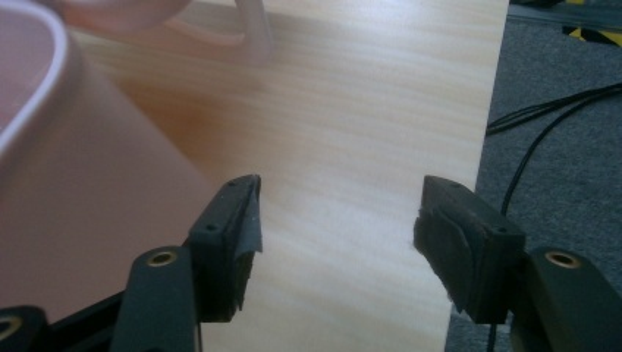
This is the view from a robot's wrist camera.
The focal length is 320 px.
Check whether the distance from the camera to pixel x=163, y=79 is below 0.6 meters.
yes
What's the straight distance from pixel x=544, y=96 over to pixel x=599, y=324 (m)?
1.013 meters
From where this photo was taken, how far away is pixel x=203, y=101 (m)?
0.239 meters
